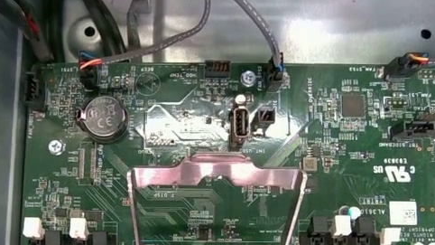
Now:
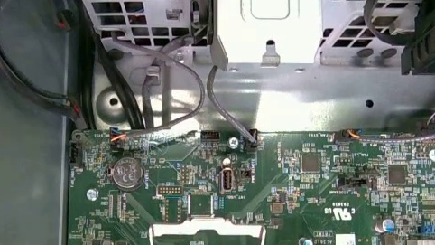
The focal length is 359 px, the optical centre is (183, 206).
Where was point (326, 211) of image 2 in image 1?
[375, 169]
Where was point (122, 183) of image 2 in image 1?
[97, 131]
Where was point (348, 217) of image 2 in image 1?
[406, 178]
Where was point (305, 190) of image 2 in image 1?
[346, 141]
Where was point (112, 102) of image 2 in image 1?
[87, 32]
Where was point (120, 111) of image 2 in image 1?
[98, 45]
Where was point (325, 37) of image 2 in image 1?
out of view
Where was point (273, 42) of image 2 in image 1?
out of view
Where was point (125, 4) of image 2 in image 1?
out of view
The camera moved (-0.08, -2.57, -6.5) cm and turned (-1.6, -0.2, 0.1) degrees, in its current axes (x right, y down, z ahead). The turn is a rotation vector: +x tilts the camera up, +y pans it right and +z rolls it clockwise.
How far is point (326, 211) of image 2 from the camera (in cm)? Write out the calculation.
In image 1: (375, 169)
Lens distortion: small
With the camera's turn undone = (375, 169) rotated by (1.6, 0.2, -0.1) degrees = (377, 158)
Parallax in y = 158 - 211 = -53 px
Pixels from centre = 158 - 206 = -48 px
Depth = (focal length * move down - pixels from centre * move ahead) / parallax = (359 * (-2.57) - (-48) * (-6.5)) / (-53) = (-922.63 - 312) / (-53) = -1234.63 / (-53) = 23.3 cm
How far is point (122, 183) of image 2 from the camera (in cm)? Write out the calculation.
In image 1: (97, 131)
Lens distortion: small
With the camera's turn undone = (97, 131) rotated by (1.6, 0.2, -0.1) degrees = (98, 121)
Parallax in y = 121 - 183 = -62 px
Pixels from centre = 121 - 206 = -85 px
Depth = (focal length * move down - pixels from centre * move ahead) / parallax = (359 * (-2.57) - (-85) * (-6.5)) / (-62) = (-922.63 - 552.5) / (-62) = -1475.13 / (-62) = 23.8 cm
